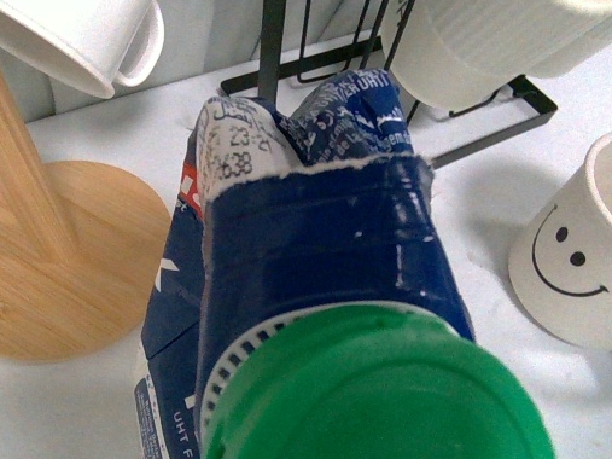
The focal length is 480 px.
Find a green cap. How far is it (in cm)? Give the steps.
Location: (367, 422)
Opposite edges: (211, 420), (541, 420)
Size in pixels = 541 - 211 = 330 px
Actual size ≈ 4.2 cm
Depth = focal length * actual size / size in pixels = 480 * 4.2 / 330 = 6.1 cm
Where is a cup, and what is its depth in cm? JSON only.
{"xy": [580, 259], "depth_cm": 23.0}
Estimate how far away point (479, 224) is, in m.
0.315
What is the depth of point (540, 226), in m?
0.261
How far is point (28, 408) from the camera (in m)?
0.230
